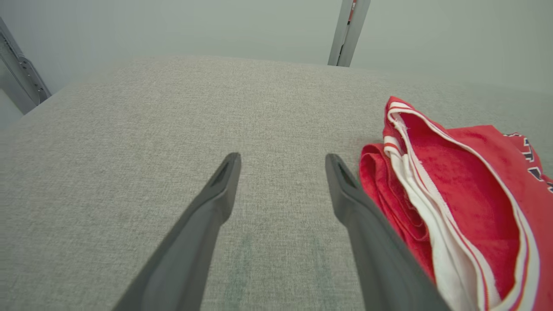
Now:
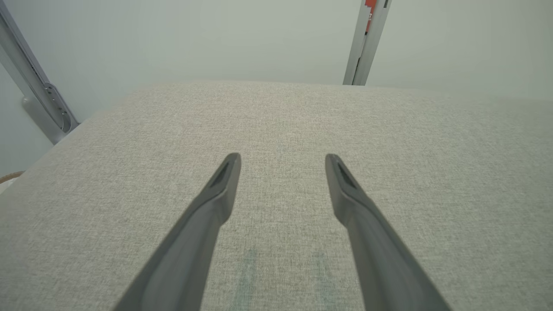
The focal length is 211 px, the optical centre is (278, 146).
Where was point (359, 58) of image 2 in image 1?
[343, 45]
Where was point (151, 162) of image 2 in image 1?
[129, 124]
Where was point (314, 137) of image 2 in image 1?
[289, 108]
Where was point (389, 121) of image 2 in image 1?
[360, 98]
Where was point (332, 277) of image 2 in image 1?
[293, 222]
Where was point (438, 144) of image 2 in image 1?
hidden
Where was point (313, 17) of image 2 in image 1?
[298, 1]
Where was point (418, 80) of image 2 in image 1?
[397, 70]
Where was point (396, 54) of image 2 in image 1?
[377, 43]
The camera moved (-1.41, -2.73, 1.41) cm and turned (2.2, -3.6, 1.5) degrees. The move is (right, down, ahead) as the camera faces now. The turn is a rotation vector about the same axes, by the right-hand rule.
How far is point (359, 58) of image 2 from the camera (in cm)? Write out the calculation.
In image 1: (343, 45)
Lens distortion: small
Corrected for the turn = (343, 45) rotated by (-2.2, 3.6, -1.5) degrees = (354, 51)
Parallax in y = 51 - 58 = -7 px, too small to triangulate
Depth by eye ≈ 64.6 cm
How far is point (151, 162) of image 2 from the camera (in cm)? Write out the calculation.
In image 1: (129, 124)
Lens distortion: small
Corrected for the turn = (129, 124) rotated by (-2.2, 3.6, -1.5) degrees = (148, 136)
Parallax in y = 136 - 162 = -26 px
Pixels from centre = 136 - 146 = -10 px
Depth = (focal length · move down - pixels from centre · move ahead) / parallax = (211 · (-2.73) - (-10) · 1.41) / (-26) = (-576.03 - (-14.1)) / (-26) = -561.93 / (-26) = 21.6 cm
